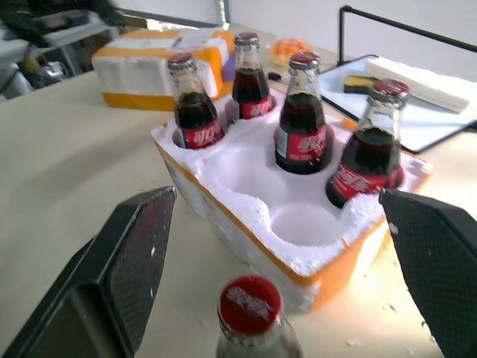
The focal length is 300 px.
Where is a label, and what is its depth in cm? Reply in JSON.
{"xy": [295, 147], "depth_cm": 28.7}
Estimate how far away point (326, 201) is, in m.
0.269
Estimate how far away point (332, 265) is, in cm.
19.8
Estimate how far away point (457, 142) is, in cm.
40.9
